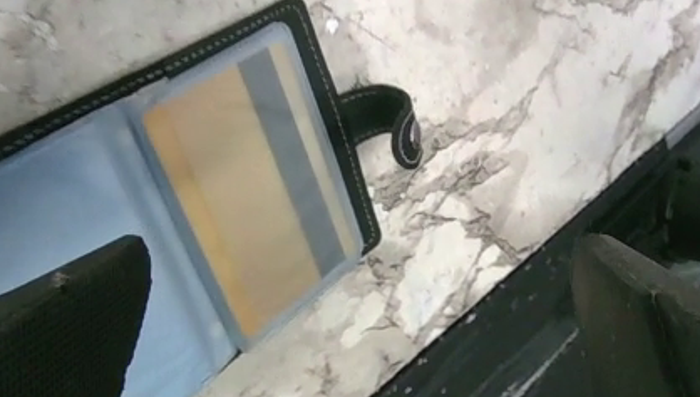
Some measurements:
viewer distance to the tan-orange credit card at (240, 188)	9 inches
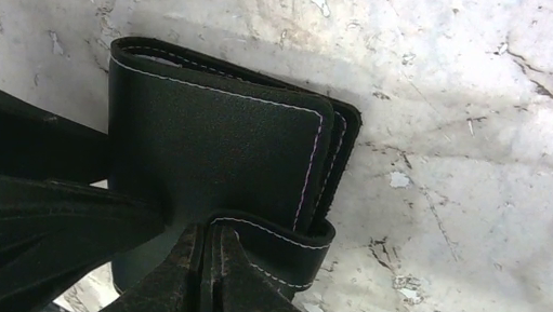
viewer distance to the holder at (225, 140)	5 inches
